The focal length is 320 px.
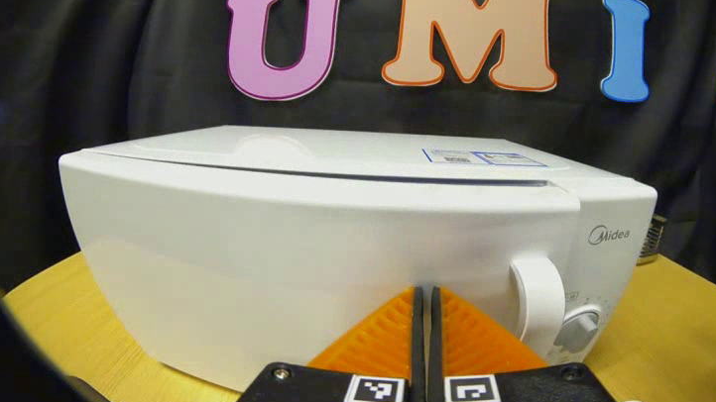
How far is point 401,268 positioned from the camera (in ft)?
0.473

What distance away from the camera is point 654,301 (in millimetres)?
296

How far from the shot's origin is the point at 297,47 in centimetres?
53.6

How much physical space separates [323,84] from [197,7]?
0.435m

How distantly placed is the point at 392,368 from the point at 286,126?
57.4cm

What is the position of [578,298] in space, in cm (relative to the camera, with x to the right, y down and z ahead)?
(12.7, 7.5, 15.1)

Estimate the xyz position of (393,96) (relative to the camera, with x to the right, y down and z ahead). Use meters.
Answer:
(0.059, -0.210, 0.531)

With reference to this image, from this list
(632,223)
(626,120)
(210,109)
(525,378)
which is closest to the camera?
(525,378)

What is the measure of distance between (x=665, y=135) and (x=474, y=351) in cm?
77.0

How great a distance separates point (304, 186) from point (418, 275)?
70mm

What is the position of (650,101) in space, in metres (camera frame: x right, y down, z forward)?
(0.627, -0.223, 0.436)

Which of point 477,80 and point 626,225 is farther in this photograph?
point 477,80

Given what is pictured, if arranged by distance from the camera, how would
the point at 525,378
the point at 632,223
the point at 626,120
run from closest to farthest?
the point at 525,378 → the point at 632,223 → the point at 626,120

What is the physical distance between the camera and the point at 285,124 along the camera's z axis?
59.7 cm

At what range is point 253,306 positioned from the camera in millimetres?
165

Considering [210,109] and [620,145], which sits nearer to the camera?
[620,145]

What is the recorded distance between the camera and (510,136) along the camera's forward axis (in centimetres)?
52.8

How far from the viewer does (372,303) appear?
15.3cm

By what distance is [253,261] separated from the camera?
154 millimetres

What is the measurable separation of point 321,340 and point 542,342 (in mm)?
118

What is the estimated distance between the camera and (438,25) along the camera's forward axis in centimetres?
46.0

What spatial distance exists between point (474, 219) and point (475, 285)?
41 millimetres

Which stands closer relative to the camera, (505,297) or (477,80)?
(505,297)
